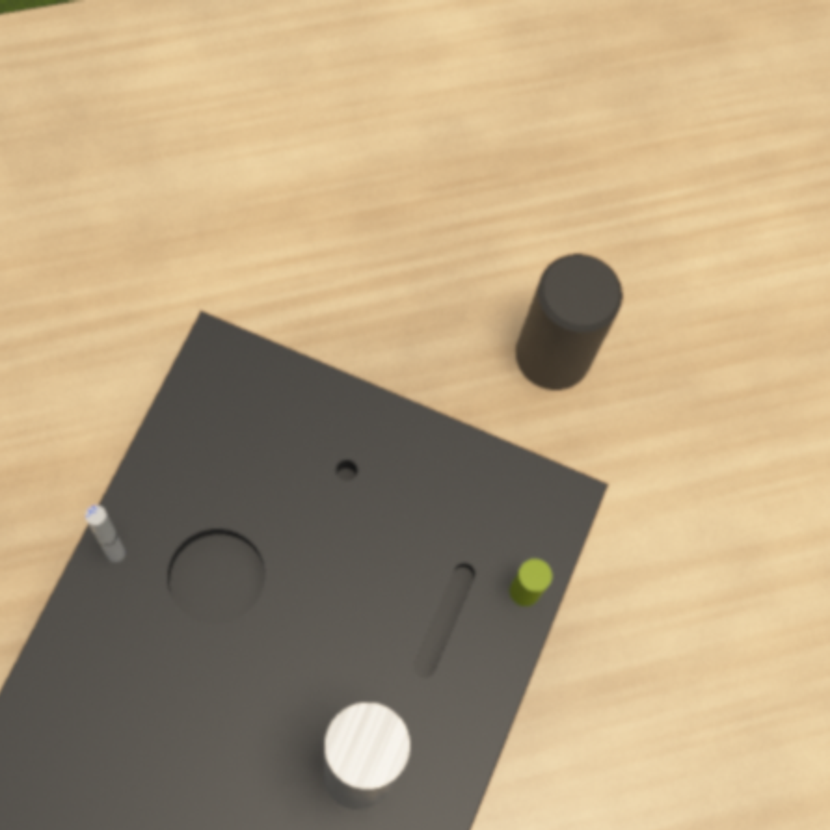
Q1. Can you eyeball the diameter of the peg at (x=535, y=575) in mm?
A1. 7

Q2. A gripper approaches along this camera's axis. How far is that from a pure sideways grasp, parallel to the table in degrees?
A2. 70

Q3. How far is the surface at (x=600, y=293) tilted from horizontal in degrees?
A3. 0

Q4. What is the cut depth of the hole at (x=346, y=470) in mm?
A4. 8

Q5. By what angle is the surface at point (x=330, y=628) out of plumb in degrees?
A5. 90

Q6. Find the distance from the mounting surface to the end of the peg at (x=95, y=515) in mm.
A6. 33

